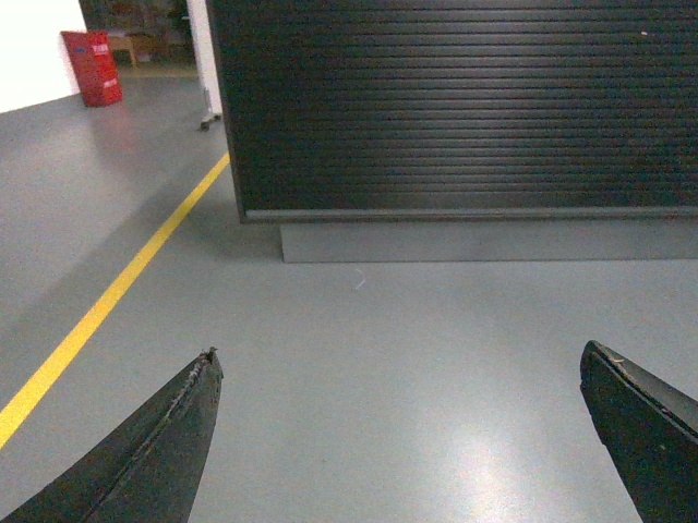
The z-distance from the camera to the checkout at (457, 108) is 99.2 centimeters.
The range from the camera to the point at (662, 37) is 93.0 centimeters.
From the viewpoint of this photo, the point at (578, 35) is 92.6 centimeters away.
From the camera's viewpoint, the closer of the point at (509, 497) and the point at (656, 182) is the point at (509, 497).
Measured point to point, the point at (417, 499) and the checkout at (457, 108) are 80.1 centimeters apart.
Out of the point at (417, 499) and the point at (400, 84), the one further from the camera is the point at (400, 84).
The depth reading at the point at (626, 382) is 8.3 centimeters.
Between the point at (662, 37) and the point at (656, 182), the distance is 33.2 centimeters.
